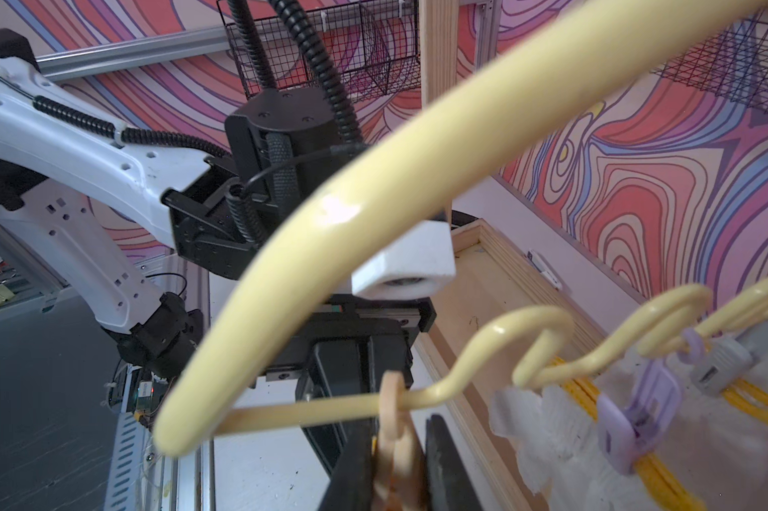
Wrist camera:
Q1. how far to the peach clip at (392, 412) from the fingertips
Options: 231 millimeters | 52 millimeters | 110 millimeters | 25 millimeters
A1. 25 millimeters

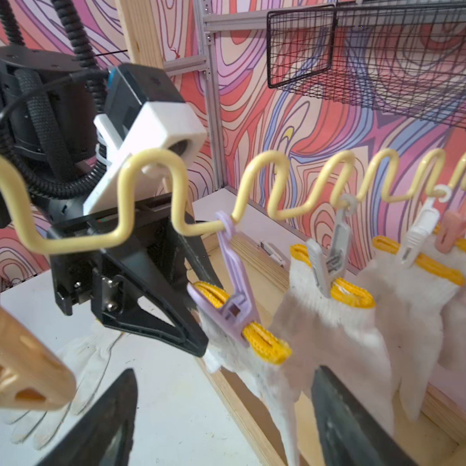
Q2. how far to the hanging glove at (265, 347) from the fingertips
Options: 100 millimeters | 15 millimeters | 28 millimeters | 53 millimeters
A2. 53 millimeters

